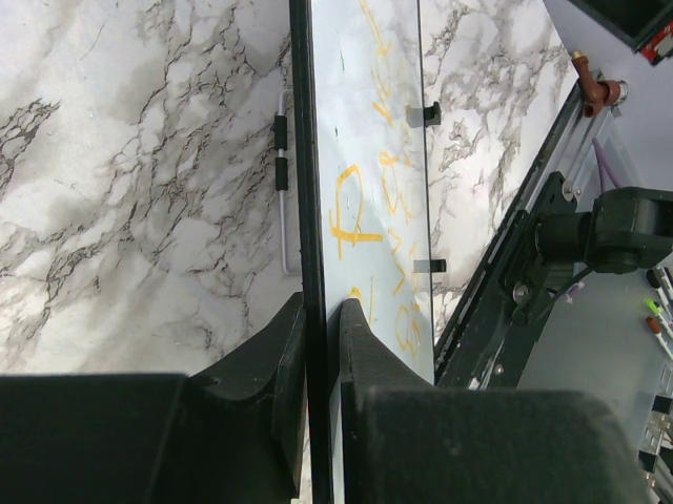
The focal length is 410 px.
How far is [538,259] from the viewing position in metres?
0.523

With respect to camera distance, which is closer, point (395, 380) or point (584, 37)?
point (395, 380)

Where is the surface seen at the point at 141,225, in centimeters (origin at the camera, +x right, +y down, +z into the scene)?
(-13.5, -2.2, 28.0)

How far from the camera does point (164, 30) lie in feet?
0.946

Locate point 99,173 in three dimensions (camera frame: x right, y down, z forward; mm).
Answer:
(-156, -54, 266)

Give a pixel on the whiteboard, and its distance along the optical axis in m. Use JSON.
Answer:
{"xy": [363, 137], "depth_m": 0.181}

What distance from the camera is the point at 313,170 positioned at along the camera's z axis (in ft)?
0.407

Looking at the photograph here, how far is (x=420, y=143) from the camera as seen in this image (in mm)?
366

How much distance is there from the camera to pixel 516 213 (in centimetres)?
51.7

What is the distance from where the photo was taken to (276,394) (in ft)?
0.240

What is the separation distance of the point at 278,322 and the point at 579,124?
65.9 centimetres

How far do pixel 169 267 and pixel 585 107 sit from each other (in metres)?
0.632

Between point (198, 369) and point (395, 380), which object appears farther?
point (198, 369)

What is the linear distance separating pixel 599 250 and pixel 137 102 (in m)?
0.462

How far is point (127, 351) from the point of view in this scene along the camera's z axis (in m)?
0.275

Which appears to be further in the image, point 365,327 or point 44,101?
point 44,101

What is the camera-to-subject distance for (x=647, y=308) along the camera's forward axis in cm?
72.8

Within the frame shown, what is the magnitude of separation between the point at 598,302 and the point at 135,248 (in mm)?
650
